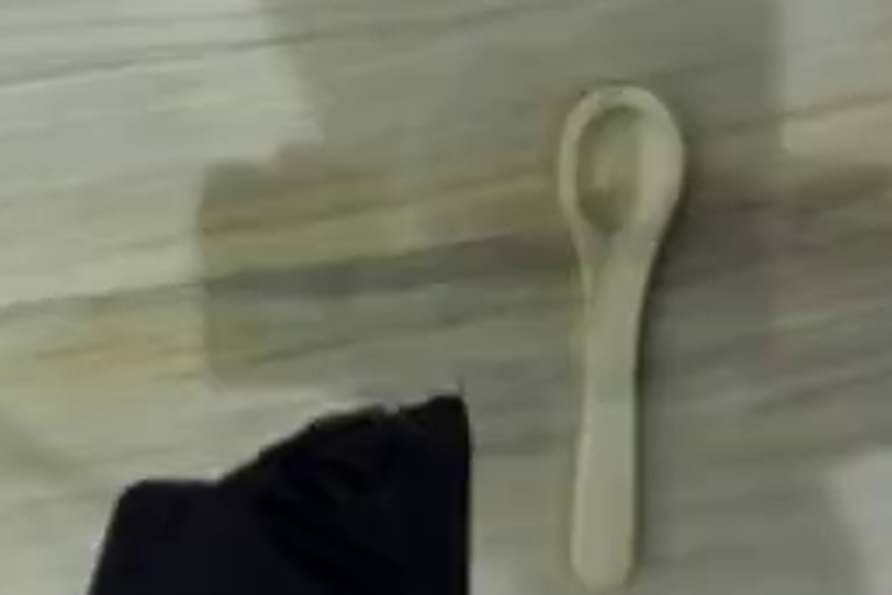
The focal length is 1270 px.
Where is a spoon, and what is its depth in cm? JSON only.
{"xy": [617, 134], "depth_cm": 26.0}
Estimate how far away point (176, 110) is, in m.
0.26
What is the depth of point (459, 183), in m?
0.26
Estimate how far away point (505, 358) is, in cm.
27.5
